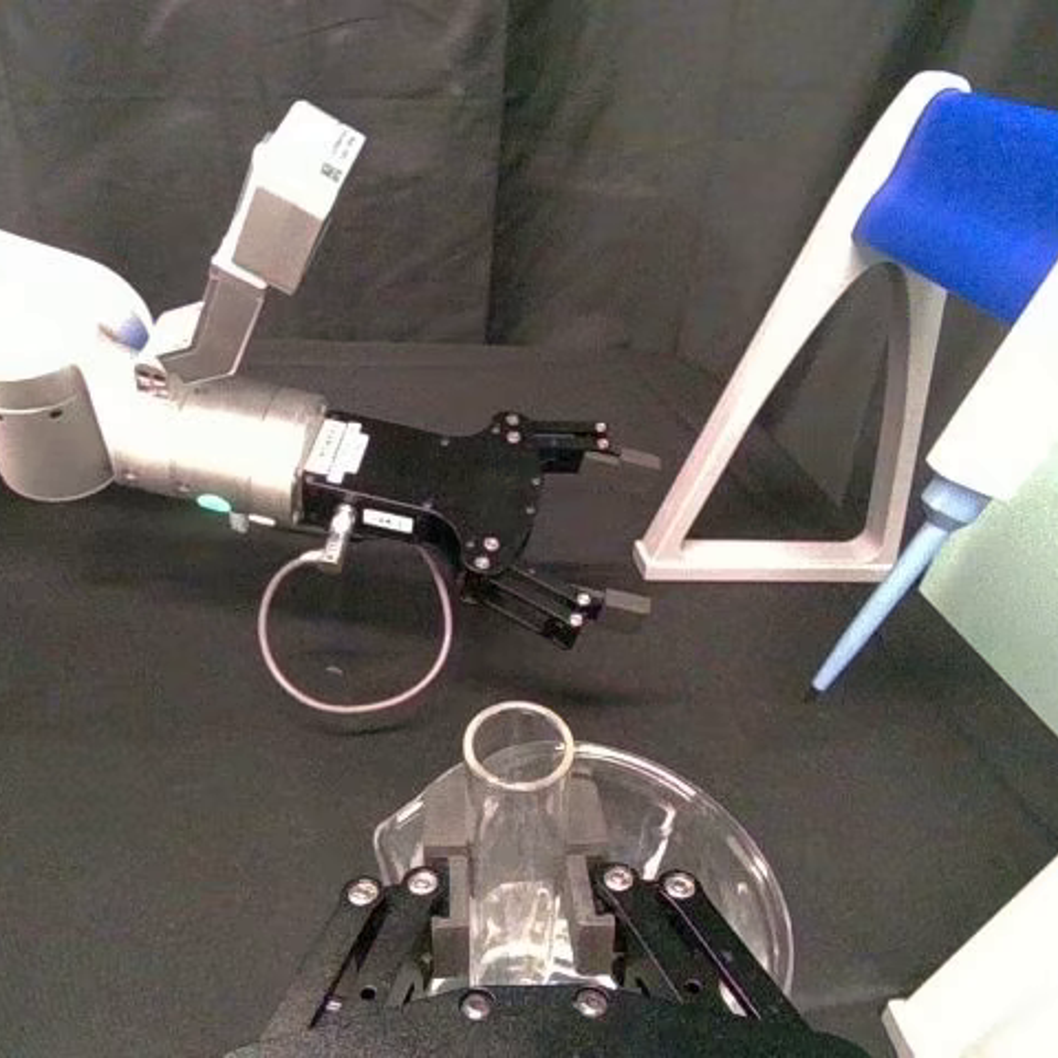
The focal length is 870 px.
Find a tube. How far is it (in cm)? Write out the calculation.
Position in the image: (508, 832)
Edge pixels: (468, 843), (565, 843)
Span in pixels = 565 - 468 = 97 px
Actual span ≈ 1.6 cm
Depth = focal length × actual span / span in pixels = 870 × 1.6 / 97 = 14.4 cm
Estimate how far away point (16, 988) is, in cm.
29.0
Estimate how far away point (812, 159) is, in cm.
72.6
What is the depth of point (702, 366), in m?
0.82
